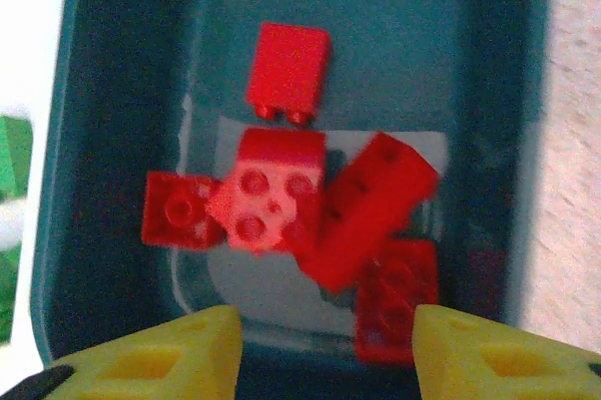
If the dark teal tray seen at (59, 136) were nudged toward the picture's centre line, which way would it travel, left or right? right
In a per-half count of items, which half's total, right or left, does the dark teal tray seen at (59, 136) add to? left
